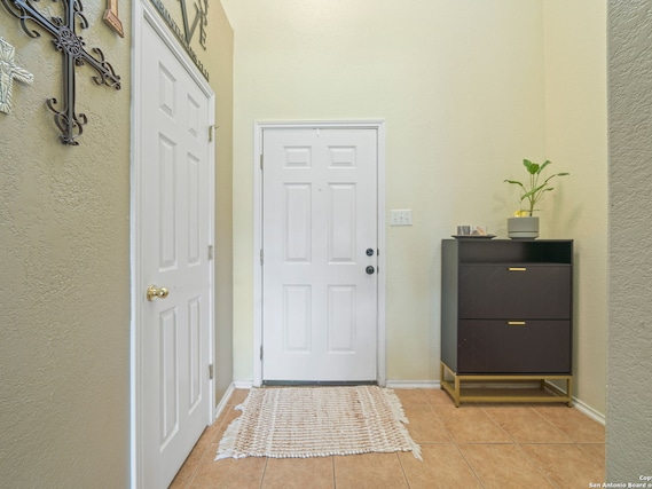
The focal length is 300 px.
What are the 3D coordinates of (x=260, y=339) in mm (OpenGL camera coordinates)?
(-507, -736, -2333)

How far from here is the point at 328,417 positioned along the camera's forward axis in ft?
6.23

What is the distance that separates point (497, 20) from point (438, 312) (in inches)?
90.7

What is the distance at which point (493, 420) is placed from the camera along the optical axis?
6.28 feet

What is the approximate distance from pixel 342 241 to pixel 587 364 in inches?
71.7

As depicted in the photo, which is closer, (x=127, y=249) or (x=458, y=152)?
(x=127, y=249)

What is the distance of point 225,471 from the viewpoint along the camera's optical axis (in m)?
1.47

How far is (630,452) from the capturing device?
626 mm

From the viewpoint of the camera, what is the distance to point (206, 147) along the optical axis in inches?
72.1

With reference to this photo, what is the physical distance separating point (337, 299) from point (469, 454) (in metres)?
1.20

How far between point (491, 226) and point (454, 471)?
65.4 inches

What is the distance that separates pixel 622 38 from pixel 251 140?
83.0 inches

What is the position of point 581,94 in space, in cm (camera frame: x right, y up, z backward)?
(171, 101, -206)

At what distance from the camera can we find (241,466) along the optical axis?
4.91 feet

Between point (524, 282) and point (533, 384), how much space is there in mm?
893

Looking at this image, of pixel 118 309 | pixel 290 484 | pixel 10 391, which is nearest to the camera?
pixel 10 391

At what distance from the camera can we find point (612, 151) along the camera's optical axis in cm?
68

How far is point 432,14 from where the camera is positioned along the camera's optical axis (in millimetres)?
2348

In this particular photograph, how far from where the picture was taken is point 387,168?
2347 millimetres

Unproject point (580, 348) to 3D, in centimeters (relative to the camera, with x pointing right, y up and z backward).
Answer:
(172, -71, -208)

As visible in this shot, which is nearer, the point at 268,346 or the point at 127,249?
the point at 127,249

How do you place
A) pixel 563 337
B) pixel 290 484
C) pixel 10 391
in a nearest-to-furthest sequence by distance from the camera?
pixel 10 391
pixel 290 484
pixel 563 337

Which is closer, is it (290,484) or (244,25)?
(290,484)
